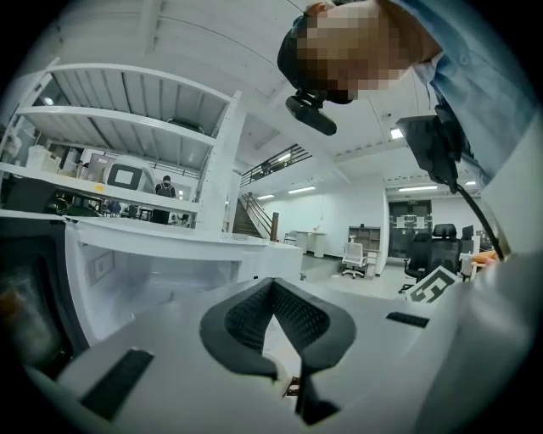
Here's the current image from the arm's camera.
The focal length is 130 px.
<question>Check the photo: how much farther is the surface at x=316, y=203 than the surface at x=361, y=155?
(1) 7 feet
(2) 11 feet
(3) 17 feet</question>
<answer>1</answer>
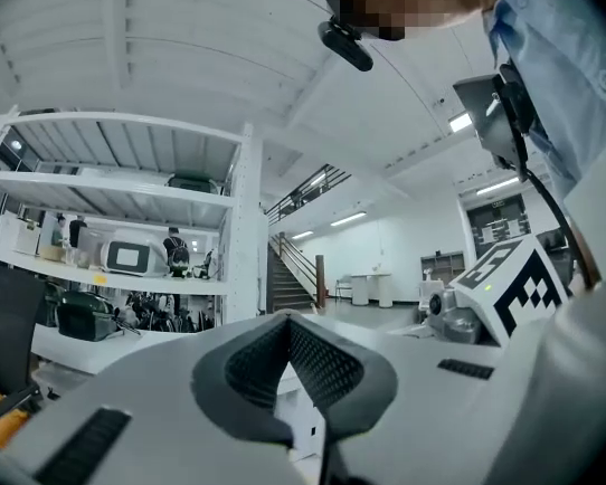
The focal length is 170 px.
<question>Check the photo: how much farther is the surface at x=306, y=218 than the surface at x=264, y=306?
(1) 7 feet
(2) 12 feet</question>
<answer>1</answer>
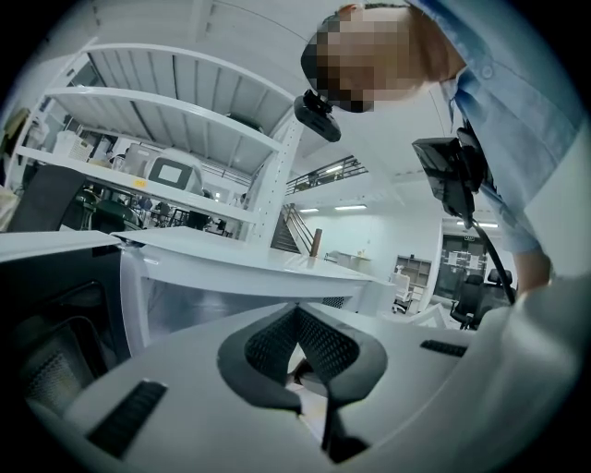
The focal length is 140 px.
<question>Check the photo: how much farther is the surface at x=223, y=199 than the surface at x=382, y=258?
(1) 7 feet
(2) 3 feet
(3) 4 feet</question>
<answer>1</answer>
